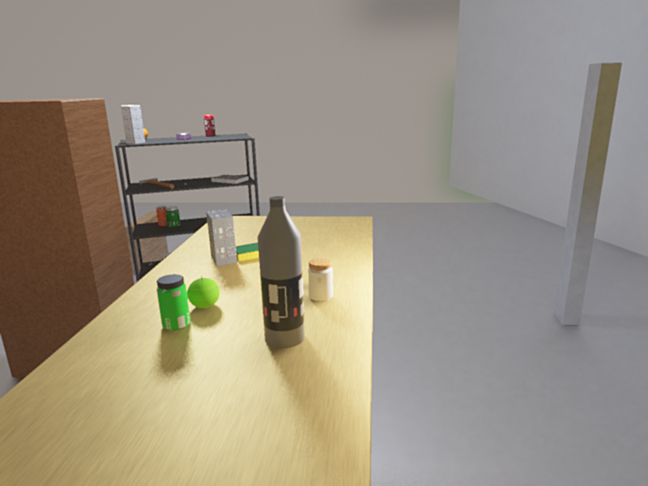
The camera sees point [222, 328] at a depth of 108.7 cm.
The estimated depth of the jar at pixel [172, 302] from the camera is 105.6 cm.
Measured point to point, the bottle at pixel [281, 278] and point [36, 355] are 201.0 cm apart.
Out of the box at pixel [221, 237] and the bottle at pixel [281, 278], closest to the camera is the bottle.
